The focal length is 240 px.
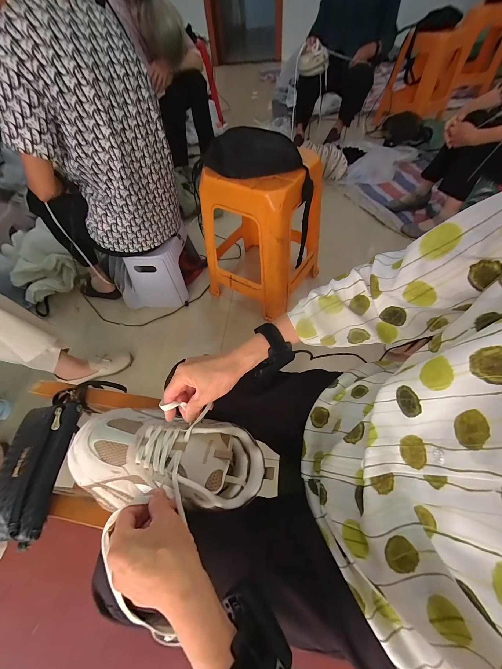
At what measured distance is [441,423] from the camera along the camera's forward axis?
0.232 m

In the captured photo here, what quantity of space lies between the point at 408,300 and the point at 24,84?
0.817 m

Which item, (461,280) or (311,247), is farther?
(311,247)

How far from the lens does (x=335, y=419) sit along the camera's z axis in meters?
0.369

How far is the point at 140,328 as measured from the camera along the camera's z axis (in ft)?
3.276

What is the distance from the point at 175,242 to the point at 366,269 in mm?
819

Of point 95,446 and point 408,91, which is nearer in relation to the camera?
point 95,446

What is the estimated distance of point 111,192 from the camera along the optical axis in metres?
0.688

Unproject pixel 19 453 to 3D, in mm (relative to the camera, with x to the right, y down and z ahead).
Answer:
(-399, 206, 420)

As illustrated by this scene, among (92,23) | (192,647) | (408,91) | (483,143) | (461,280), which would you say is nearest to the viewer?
(192,647)

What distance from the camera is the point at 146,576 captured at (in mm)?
211

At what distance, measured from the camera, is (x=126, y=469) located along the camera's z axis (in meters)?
0.331

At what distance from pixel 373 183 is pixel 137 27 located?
4.573ft

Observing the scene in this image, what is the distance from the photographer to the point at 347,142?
1809 millimetres

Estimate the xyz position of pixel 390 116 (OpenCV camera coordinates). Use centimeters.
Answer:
(96.5, -150.3, 167.5)

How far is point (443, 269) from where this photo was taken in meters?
0.237

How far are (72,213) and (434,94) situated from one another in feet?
7.289

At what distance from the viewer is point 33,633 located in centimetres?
55.8

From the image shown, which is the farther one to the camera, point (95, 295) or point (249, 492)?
point (95, 295)

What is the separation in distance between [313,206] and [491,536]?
2.828ft

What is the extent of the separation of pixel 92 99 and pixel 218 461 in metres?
0.793

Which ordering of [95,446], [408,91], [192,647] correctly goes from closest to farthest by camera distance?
[192,647] < [95,446] < [408,91]

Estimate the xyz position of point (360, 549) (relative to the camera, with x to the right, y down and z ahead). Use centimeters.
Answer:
(11.8, 23.3, 26.2)
